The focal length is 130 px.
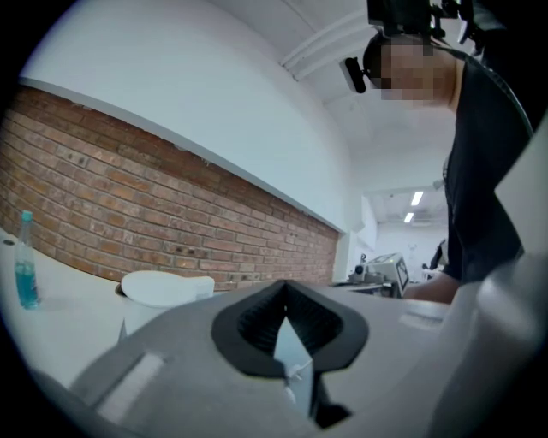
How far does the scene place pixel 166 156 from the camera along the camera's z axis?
0.459m

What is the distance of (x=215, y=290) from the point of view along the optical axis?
0.613m

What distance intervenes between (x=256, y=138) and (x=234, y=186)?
0.308 meters

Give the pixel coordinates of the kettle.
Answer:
(163, 295)

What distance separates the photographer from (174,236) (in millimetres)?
495

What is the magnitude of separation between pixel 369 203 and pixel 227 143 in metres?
4.341

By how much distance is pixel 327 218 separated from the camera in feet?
4.124

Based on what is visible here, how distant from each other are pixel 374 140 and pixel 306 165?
188.2cm

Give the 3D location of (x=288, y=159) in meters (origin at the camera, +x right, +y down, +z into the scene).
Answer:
(0.087, -0.398, 0.852)

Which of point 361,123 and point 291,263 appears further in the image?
point 361,123

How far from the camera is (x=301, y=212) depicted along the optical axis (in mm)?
1171

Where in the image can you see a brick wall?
[129,223]

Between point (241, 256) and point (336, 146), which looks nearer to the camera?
point (241, 256)

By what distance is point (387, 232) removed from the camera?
4.735m

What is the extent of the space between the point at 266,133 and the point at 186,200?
1.969ft

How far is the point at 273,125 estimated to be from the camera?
751 mm

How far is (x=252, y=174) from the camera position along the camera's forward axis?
65.1 centimetres

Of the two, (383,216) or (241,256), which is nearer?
(241,256)

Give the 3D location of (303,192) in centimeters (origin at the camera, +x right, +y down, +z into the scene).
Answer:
(20.7, -18.9, 96.8)
